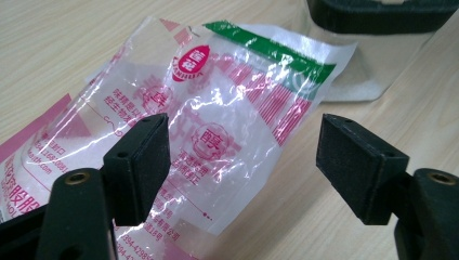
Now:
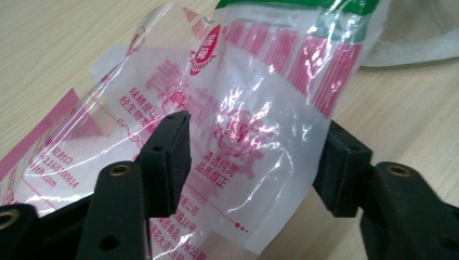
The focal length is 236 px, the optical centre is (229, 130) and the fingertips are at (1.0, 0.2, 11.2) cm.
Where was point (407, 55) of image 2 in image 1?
[337, 95]
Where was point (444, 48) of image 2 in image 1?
[360, 92]
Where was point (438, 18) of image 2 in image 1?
[361, 69]
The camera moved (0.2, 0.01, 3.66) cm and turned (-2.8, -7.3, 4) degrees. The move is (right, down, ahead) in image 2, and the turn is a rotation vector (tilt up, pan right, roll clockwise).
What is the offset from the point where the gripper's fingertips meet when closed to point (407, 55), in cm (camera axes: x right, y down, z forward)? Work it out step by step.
Match in image 1: (337, 95)
Lens distortion: small, but the shift is too small to rely on once the turn is undone
Depth ≈ 13.5 cm
Right of the camera = (x − centre x) × depth ÷ focal length = (407 − 229) × 13.5 ÷ 236 = 10.2 cm
Down from the camera = (y − centre y) × depth ÷ focal length = (55 − 130) × 13.5 ÷ 236 = -4.3 cm
Offset = (right, down, depth) − fingertips = (10.2, -4.3, 13.5) − (1.0, 0.2, 11.2) = (9.2, -4.5, 2.3) cm
Would closing now pinch that exact spot? no
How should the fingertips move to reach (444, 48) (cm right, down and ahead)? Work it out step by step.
Match in image 1: (360, 92)
Lens distortion: small
With the camera's turn undone = (360, 92) rotated by (2.8, 7.3, -4) degrees = (400, 65)
Parallax in x = 400 − 444 = -44 px
Pixels from centre = 400 − 229 = 171 px
Depth = (focal length × move right − pixels from centre × move ahead) ÷ parallax = (236 × 0.2 − 171 × 3.66) ÷ (-44) = (47.2 − 625.86) ÷ (-44) = -578.66 ÷ (-44) = 13.2 cm
Right of the camera = (x − centre x) × depth ÷ focal length = (444 − 229) × 13.2 ÷ 236 = 12.0 cm
Down from the camera = (y − centre y) × depth ÷ focal length = (48 − 130) × 13.2 ÷ 236 = -4.6 cm
Offset = (right, down, depth) − fingertips = (12.0, -4.6, 13.2) − (1.0, 0.2, 11.2) = (11.0, -4.8, 2.0) cm
Would closing now pinch that exact spot? no
